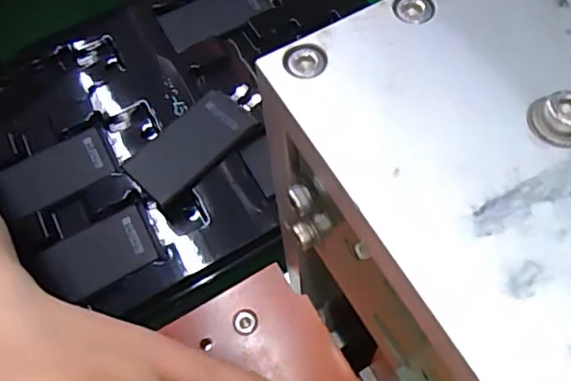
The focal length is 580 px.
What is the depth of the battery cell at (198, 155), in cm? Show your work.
Edges: (141, 190), (242, 106)
Actual size ≈ 8.7 cm
Size in pixels = √((242 − 141)² + (190 − 106)²) = 131 px
Depth = focal length × actual size / size in pixels = 580 × 8.7 / 131 = 38.5 cm
